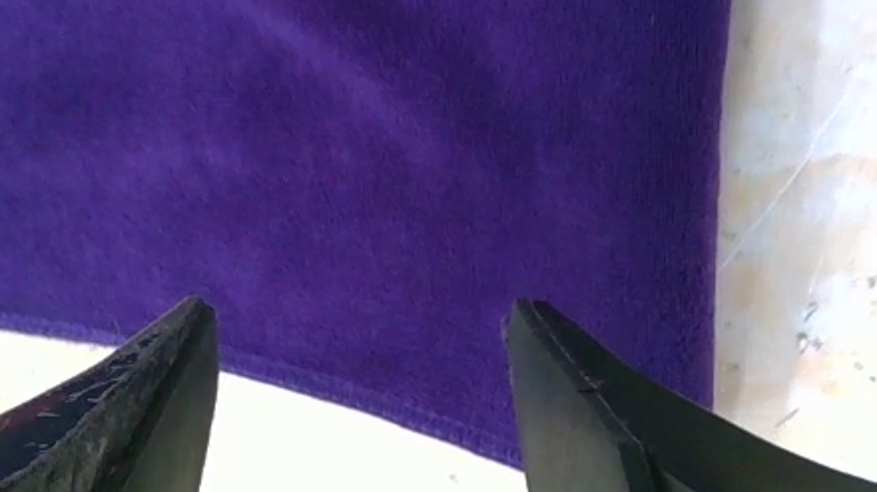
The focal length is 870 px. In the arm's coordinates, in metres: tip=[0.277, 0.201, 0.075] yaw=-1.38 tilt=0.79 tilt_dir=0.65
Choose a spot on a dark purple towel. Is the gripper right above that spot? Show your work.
Dark purple towel: pixel (258, 46)
Spot straight below the gripper: (475, 243)
Gap right in the image ≈ -0.055 m
Gap up in the image ≈ 0.045 m
Image right, in the arm's axes = (cos(yaw), sin(yaw)) = (cos(-1.38), sin(-1.38)) = (0.190, -0.982)
Image up, in the arm's axes = (-sin(yaw), cos(yaw)) = (0.982, 0.190)
Move = gap right × image right + gap up × image up = -0.055 × (0.190, -0.982) + 0.045 × (0.982, 0.190) = (0.034, 0.063) m
Target = tip + move = (0.277, 0.201) + (0.034, 0.063) = (0.311, 0.264) m
Distance to move = √(0.034² + 0.063²) = 0.072 m
Lined up (within 0.02 m)? 0.072 ≥ 0.02, so no
